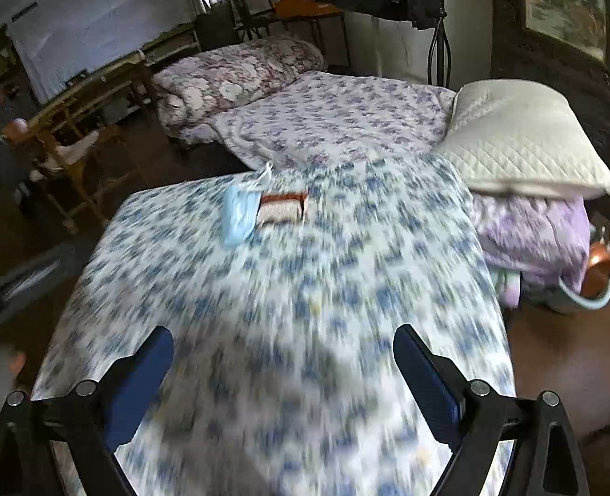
[request] What is the depth value of point (490, 227)?
[reply] 398 millimetres
[request] Quick check: how far is point (162, 454) from point (490, 227)?
[reply] 513 millimetres
[request] Between point (223, 15) and point (284, 345), which is further from where the shot was taken?
[reply] Point (223, 15)
[request] I'd like to know which is nearer the camera: point (163, 204) or point (485, 101).
[reply] Point (163, 204)
[request] depth from camera for point (162, 454)
[reply] 161 millimetres
[request] what is distance of point (166, 19) to the camera
[reply] 2117 millimetres
